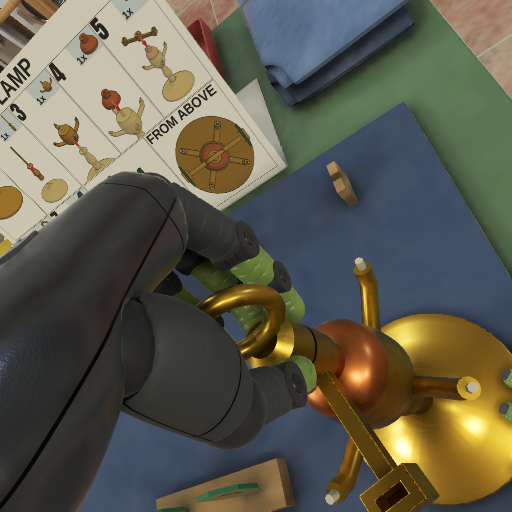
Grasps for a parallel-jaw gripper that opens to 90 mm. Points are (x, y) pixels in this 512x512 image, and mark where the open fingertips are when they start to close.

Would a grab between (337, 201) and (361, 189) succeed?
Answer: Yes

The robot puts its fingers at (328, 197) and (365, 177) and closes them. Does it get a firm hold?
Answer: Yes

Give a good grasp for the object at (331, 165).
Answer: [[333, 195], [359, 179]]

